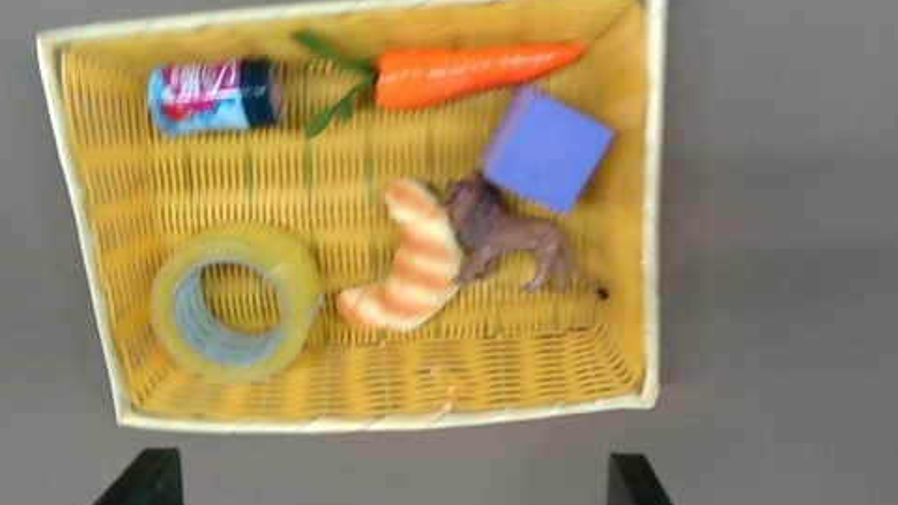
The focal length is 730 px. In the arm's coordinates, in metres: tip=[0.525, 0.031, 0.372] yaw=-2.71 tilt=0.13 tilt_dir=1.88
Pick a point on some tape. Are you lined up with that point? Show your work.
Tape: pixel (210, 348)
Spot straight below the gripper: (437, 165)
Error right in the picture ~ -0.166 m
Error up in the picture ~ -0.128 m
Picture right, in the arm's axes = (cos(yaw), sin(yaw)) = (cos(-2.71), sin(-2.71)) = (-0.908, -0.418)
Picture up, in the arm's axes = (-sin(yaw), cos(yaw)) = (0.418, -0.908)
Move = error right * picture right + error up * picture up = -0.166 * (-0.908, -0.418) + (-0.128) * (0.418, -0.908) = (0.097, 0.186) m
Goal = tip + move = (0.525, 0.031) + (0.097, 0.186) = (0.622, 0.217) m
Length of the move = sqrt(0.097**2 + 0.186**2) = 0.210 m
Lined up (within 0.02 m)? 0.210 >= 0.02, so no
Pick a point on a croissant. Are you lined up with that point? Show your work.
Croissant: pixel (397, 302)
Spot straight below the gripper: (437, 165)
Error right in the picture ~ -0.029 m
Error up in the picture ~ -0.092 m
Picture right, in the arm's axes = (cos(yaw), sin(yaw)) = (cos(-2.71), sin(-2.71)) = (-0.908, -0.418)
Picture up, in the arm's axes = (-sin(yaw), cos(yaw)) = (0.418, -0.908)
Move = error right * picture right + error up * picture up = -0.029 * (-0.908, -0.418) + (-0.092) * (0.418, -0.908) = (-0.012, 0.096) m
Goal = tip + move = (0.525, 0.031) + (-0.012, 0.096) = (0.513, 0.127) m
Length of the move = sqrt((-0.012)**2 + 0.096**2) = 0.097 m
Lined up (within 0.02 m)? 0.097 >= 0.02, so no
